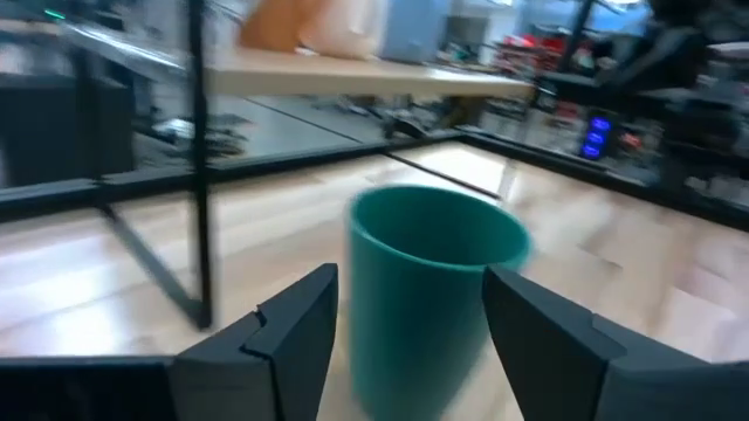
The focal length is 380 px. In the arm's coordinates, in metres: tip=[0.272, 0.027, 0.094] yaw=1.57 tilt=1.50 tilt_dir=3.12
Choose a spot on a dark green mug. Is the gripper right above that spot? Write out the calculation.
Dark green mug: at (433, 297)
Going straight down, the gripper lands: below the image
Error right in the image: about 0.014 m
Error up in the image: about 0.019 m
Image right, in the arm's axes = (cos(yaw), sin(yaw)) = (cos(1.57), sin(1.57)) = (0.001, 1.000)
Image up, in the arm's axes = (-sin(yaw), cos(yaw)) = (-1.000, 0.001)
Move = error right * image right + error up * image up = 0.014 * (0.001, 1.000) + 0.019 * (-1.000, 0.001) = (-0.019, 0.014) m
New position = tip + move = (0.272, 0.027) + (-0.019, 0.014) = (0.253, 0.041) m
Distance to move = sqrt((-0.019)^2 + 0.014^2) = 0.024 m
Lined up (within 0.02 m)? 0.024 >= 0.02, so no
